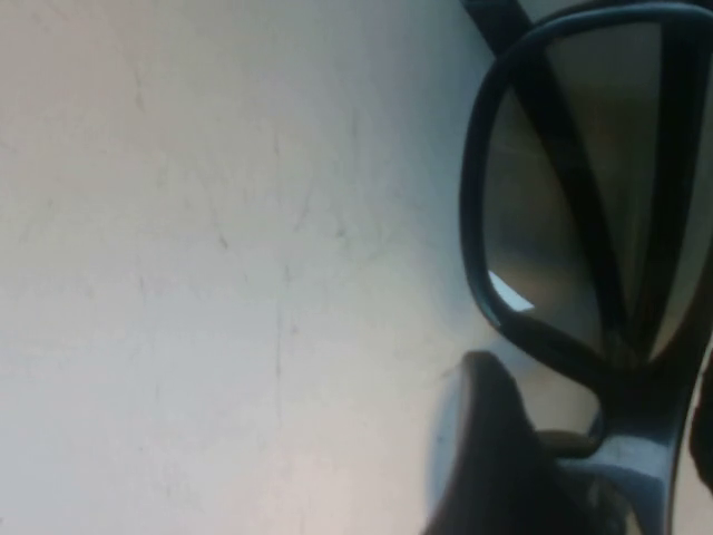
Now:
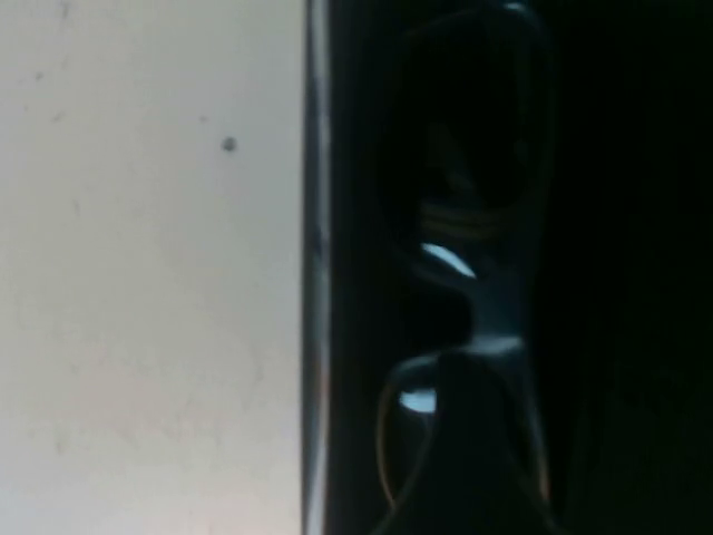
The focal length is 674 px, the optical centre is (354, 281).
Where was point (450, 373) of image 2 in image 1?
on the gripper
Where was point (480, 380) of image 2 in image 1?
on the gripper
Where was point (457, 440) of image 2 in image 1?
on the gripper
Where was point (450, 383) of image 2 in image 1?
on the gripper
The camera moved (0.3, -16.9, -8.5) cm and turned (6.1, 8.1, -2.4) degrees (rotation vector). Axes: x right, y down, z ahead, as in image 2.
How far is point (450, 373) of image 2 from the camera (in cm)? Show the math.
Same point in image 1: it moves with the camera, so can't triangulate
Depth by eye ~ 10.2 cm
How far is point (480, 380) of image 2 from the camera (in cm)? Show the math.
Same point in image 1: it moves with the camera, so can't triangulate
Depth by eye ~ 10.1 cm
